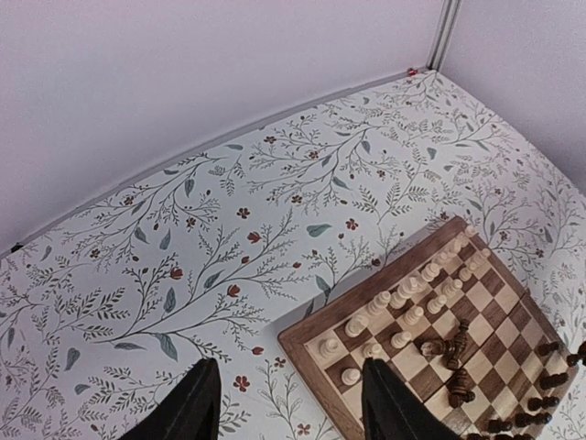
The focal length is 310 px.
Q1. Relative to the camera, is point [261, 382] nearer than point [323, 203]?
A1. yes

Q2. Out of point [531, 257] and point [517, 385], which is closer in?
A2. point [517, 385]

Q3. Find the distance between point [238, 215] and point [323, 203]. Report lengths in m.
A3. 0.115 meters

